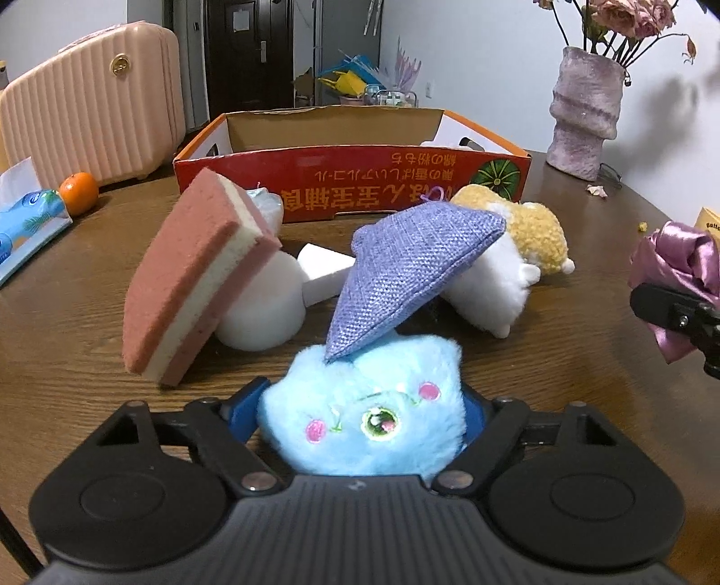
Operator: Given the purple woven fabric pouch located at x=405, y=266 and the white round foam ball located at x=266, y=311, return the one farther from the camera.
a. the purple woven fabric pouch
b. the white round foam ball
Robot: b
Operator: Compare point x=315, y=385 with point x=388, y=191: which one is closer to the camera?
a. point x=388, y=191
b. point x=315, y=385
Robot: b
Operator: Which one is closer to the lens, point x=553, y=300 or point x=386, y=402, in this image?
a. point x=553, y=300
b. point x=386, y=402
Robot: b
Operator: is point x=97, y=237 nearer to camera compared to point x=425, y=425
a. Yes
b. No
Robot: b
